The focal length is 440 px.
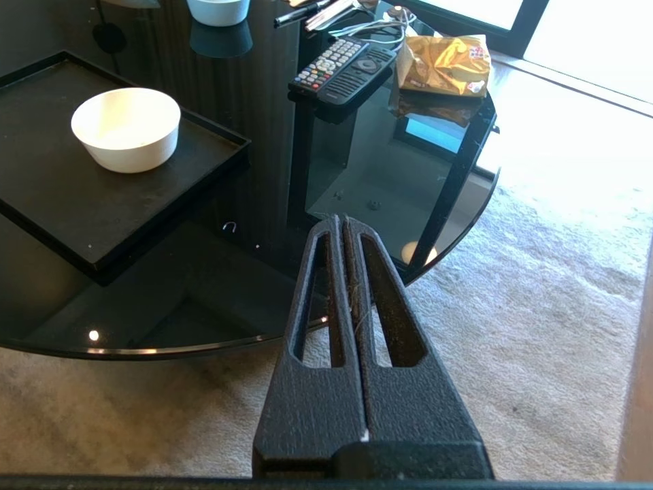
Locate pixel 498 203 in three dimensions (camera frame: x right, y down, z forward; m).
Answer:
(0.469, -0.113, 1.227)

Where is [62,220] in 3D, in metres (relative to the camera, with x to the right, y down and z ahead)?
(-0.277, -0.026, 0.450)

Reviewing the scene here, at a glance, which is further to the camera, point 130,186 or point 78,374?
point 78,374

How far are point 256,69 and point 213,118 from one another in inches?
5.64

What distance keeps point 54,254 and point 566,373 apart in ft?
3.065

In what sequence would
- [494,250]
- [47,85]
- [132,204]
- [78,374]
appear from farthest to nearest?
[494,250], [78,374], [47,85], [132,204]

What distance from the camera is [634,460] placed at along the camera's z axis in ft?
2.664

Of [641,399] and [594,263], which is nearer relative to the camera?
[641,399]

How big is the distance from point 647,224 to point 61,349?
1386 millimetres

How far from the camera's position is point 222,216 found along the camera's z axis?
480 mm

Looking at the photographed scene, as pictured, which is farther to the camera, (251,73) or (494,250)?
(494,250)

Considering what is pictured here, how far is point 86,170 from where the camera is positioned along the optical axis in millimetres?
499

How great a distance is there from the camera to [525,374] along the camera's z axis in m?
0.902

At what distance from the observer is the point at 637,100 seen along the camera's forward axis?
63.93 inches

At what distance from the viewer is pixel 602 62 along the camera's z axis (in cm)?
179.1

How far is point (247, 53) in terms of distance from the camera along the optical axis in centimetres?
71.3

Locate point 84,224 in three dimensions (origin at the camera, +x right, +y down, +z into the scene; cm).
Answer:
(-25.3, -2.1, 44.9)

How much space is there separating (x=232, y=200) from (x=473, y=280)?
0.721 meters

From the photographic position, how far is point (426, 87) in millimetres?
681

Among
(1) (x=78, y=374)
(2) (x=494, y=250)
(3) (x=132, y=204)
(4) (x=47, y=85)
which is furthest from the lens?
(2) (x=494, y=250)

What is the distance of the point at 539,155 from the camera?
1360 mm

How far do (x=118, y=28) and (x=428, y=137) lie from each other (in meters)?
0.549

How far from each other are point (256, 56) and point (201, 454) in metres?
0.664
